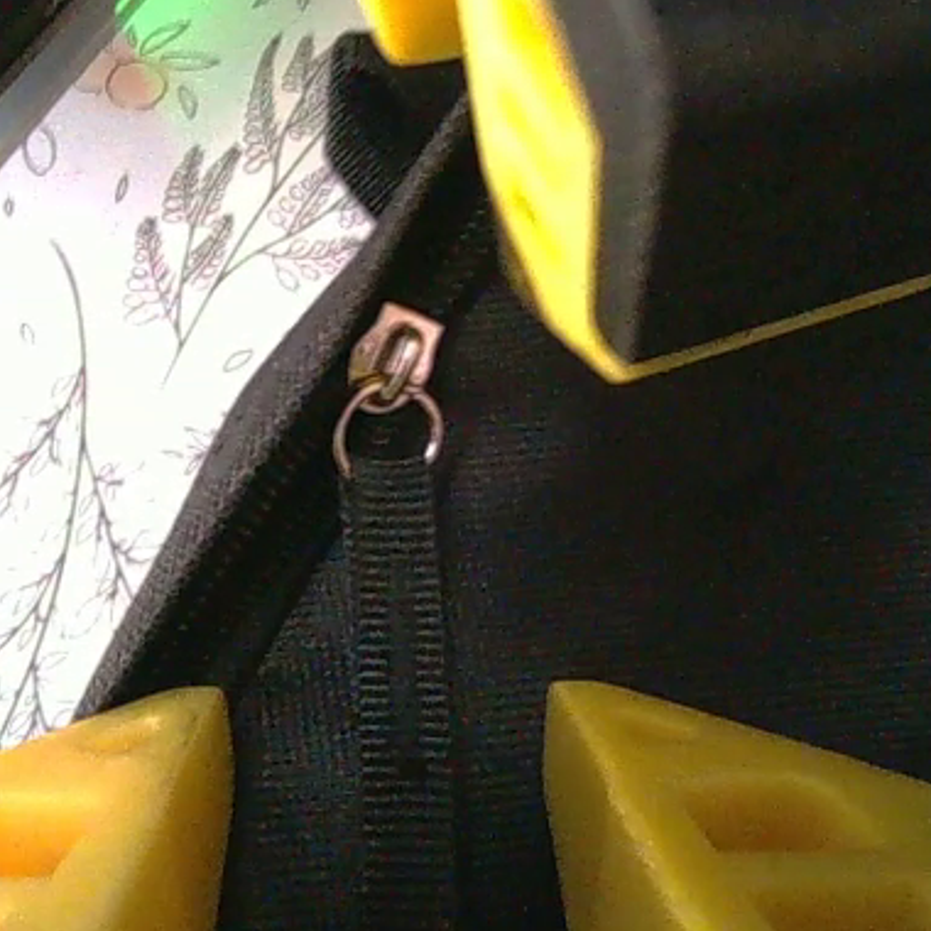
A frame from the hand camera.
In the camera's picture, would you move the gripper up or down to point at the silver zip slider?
Move up in the image.
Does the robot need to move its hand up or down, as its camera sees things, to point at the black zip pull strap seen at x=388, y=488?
Shift up.
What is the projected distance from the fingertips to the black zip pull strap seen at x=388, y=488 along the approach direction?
1.8 cm or so.
